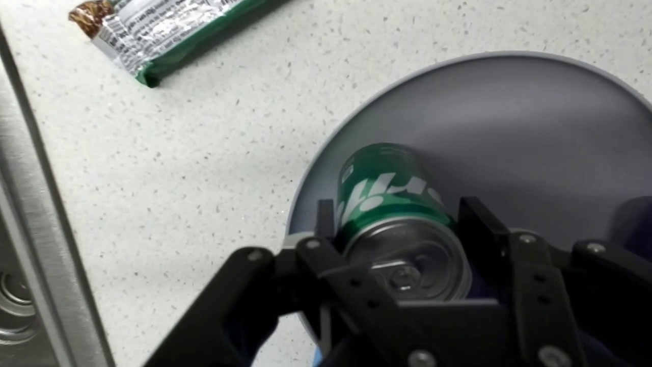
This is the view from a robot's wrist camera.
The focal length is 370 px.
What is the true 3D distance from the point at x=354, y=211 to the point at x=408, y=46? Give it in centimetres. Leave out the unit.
11.8
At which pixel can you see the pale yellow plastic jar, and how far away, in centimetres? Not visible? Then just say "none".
none
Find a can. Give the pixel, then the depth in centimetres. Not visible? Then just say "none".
x=390, y=188, 16.8cm
